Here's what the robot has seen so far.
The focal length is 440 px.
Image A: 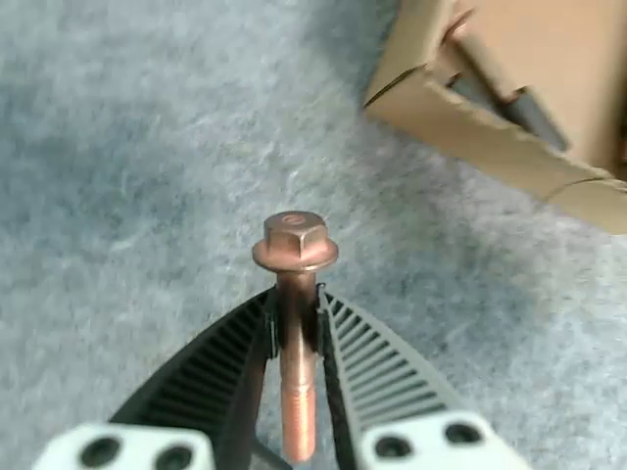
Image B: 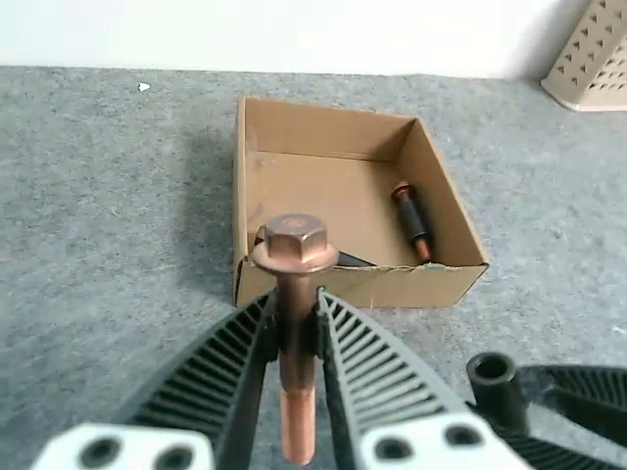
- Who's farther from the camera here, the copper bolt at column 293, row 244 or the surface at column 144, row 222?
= surface at column 144, row 222
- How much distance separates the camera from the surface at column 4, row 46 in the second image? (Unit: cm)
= 37.3
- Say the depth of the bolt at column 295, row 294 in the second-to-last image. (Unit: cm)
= 11.8
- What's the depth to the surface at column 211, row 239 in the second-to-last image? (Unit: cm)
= 18.4
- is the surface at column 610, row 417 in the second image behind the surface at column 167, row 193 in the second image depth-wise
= no
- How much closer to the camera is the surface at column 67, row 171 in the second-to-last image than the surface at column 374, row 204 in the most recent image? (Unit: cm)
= 19.2
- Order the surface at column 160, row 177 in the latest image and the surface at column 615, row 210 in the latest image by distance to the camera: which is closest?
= surface at column 160, row 177 in the latest image
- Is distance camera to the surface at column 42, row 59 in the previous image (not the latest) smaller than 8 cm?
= no
